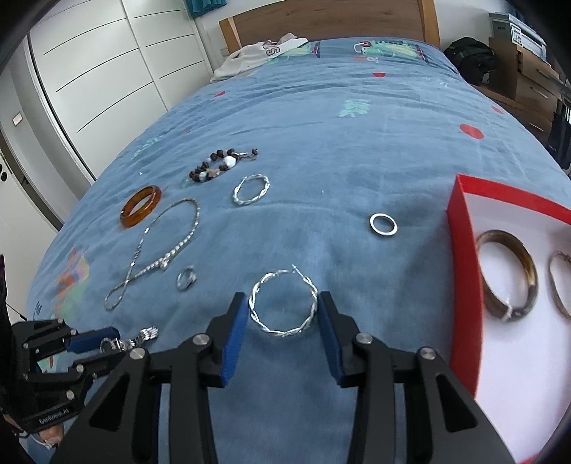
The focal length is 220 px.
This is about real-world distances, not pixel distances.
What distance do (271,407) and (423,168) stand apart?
23.4cm

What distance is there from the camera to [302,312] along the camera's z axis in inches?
4.90

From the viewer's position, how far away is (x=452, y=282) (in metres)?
0.107

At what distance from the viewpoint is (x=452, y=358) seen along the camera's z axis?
0.080 m

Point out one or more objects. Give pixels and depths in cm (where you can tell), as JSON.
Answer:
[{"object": "red box", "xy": [464, 271], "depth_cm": 9.6}, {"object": "thin bangle", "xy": [560, 286]}, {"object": "twisted silver hoop", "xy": [284, 307]}, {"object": "dark bangle", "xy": [507, 275]}, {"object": "plain ring", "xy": [383, 224]}]

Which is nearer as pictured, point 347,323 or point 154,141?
point 347,323

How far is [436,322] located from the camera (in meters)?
0.097

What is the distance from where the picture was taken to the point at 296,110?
32.9 centimetres

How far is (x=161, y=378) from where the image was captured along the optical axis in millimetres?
61

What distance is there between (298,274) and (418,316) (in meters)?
0.080

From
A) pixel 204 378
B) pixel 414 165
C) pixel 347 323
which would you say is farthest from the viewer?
pixel 414 165

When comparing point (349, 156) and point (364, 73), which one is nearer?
point (349, 156)

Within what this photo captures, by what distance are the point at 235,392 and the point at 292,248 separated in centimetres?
10.3

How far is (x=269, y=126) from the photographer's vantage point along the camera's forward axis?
11.85 inches

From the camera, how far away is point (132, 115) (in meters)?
0.922

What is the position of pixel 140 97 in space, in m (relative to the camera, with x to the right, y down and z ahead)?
(-0.878, -0.878, 0.922)

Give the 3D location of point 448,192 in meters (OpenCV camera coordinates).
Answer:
(0.149, -0.043, 0.152)

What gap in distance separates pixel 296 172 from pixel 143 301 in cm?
19.1
